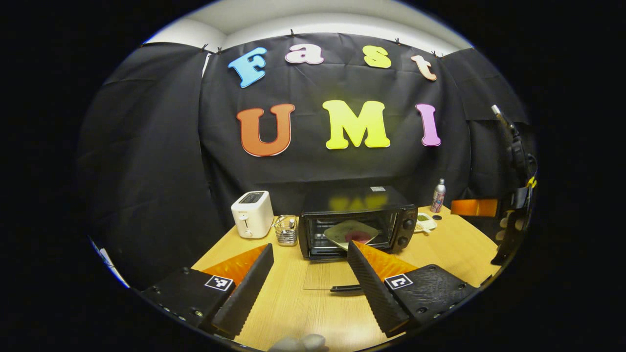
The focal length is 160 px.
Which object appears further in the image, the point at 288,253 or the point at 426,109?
the point at 426,109

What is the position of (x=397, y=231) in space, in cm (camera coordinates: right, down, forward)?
(23.2, 15.7, 35.3)

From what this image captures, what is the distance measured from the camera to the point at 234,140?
69.3cm

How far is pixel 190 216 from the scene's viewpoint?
567 mm

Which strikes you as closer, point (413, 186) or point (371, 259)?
point (371, 259)

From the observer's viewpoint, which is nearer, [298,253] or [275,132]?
[298,253]

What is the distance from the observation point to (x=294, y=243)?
481 mm

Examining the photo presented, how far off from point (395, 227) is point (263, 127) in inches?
28.31

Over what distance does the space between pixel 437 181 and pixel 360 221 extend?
0.636m

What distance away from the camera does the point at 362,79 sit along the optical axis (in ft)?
2.130

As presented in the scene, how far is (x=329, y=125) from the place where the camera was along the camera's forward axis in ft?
2.309

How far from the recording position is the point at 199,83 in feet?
1.742

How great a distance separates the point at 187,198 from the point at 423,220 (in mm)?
1049

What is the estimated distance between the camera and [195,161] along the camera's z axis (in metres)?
0.608

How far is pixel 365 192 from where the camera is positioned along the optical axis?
1.589 feet

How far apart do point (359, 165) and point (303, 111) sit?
40.4 centimetres

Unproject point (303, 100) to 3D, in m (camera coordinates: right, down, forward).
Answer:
(-0.039, -0.439, 0.679)
